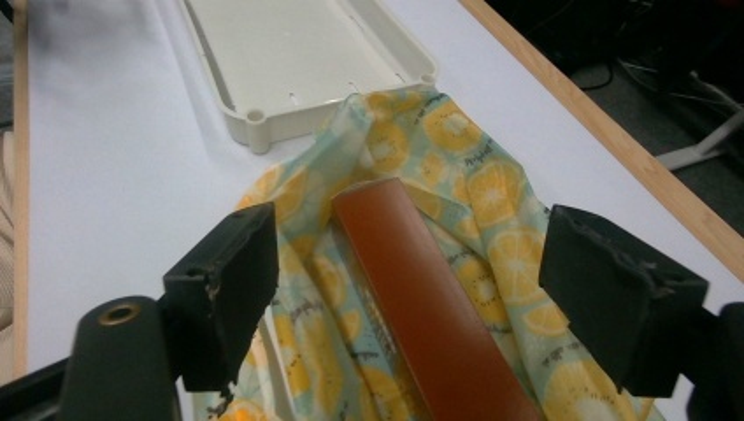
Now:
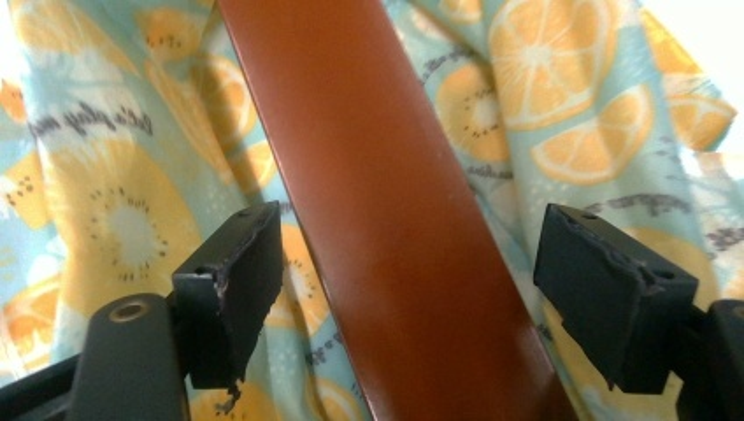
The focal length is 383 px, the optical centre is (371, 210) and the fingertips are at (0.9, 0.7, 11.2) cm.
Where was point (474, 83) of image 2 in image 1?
[477, 271]
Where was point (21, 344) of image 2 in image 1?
out of view
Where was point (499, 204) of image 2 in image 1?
[504, 349]
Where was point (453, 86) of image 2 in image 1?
[465, 273]
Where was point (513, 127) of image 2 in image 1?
[508, 303]
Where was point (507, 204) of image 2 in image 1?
[510, 349]
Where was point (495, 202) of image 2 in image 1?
[502, 348]
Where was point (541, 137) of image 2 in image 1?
[525, 310]
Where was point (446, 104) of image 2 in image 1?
[462, 284]
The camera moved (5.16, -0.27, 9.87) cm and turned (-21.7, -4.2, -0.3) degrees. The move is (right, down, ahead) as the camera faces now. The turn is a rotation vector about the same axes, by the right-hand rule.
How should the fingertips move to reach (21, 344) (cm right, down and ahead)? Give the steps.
In image 1: out of view, so can't triangulate
Depth by eye ≈ 12.7 cm
Right of the camera = (x − centre x) × depth / focal length = (21 − 371) × 12.7 / 383 = -11.6 cm
Down from the camera = (y − centre y) × depth / focal length = (344 − 210) × 12.7 / 383 = 4.4 cm
From the fingertips = (right, down, depth) − fingertips = (-11.6, 4.4, 12.7) − (0.9, 0.7, 11.2) = (-12.5, 3.7, 1.5) cm
Would closing now pinch that exact spot? no
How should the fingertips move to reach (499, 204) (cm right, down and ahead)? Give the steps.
In image 1: (504, 349)
Lens distortion: small
Without the rotation = (504, 349) rotated by (21.7, 4.2, 0.3) degrees = (527, 201)
Parallax in x = 527 − 499 = 28 px
Pixels from centre = 527 − 371 = 156 px
Depth = (focal length × move right − pixels from centre × move ahead) / parallax = (383 × 5.16 − 156 × 9.87) / 28 = (1976.28 − 1539.72) / 28 = 436.56 / 28 = 15.6 cm
Right of the camera = (x − centre x) × depth / focal length = (499 − 371) × 15.6 / 383 = 5.2 cm
Down from the camera = (y − centre y) × depth / focal length = (204 − 210) × 15.6 / 383 = -0.2 cm
From the fingertips = (right, down, depth) − fingertips = (5.2, -0.2, 15.6) − (0.9, 0.7, 11.2) = (4.3, -0.9, 4.4) cm
Would closing now pinch that exact spot? no
